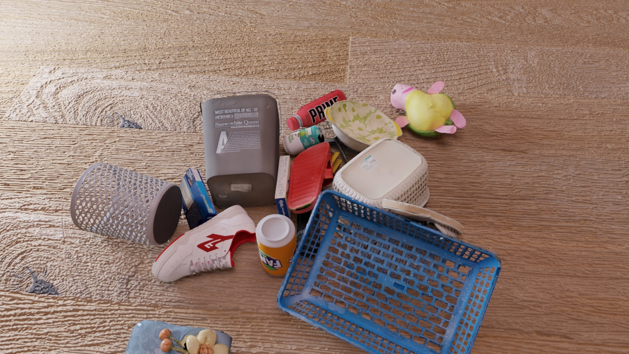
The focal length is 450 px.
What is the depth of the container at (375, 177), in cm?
104.3
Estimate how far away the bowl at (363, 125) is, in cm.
118.4
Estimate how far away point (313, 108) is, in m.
1.19
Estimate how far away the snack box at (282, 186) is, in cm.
106.7
